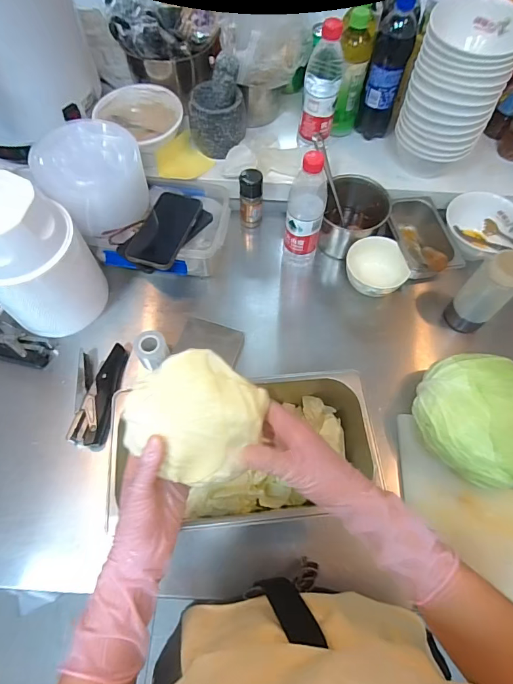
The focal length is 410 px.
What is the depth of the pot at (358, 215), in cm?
79.3
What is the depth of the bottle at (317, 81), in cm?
73.8
